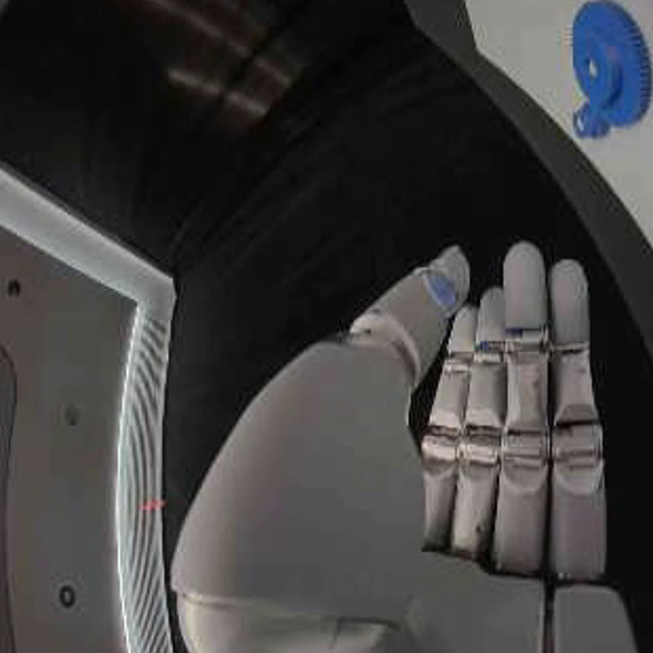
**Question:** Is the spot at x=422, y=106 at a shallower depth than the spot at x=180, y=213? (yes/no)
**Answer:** yes

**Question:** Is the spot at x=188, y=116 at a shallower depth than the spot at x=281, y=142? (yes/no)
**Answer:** yes

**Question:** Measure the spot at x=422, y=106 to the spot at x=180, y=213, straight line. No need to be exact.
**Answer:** 5 feet

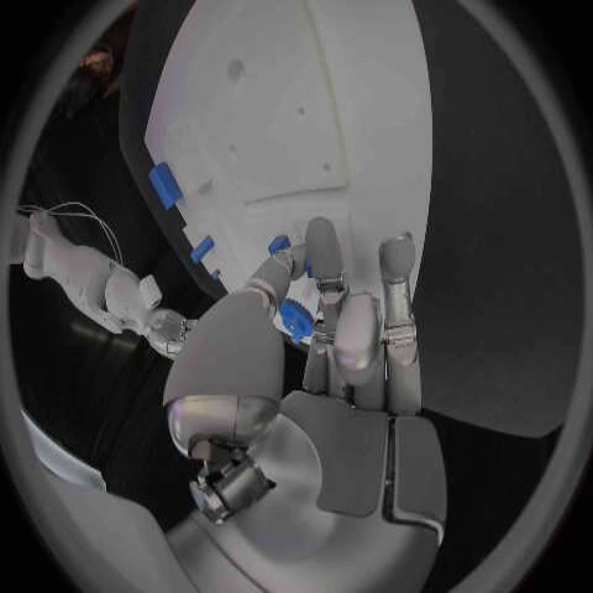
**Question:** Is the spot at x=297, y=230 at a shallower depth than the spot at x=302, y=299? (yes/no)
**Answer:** yes

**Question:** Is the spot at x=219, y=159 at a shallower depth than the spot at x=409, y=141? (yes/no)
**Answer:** no

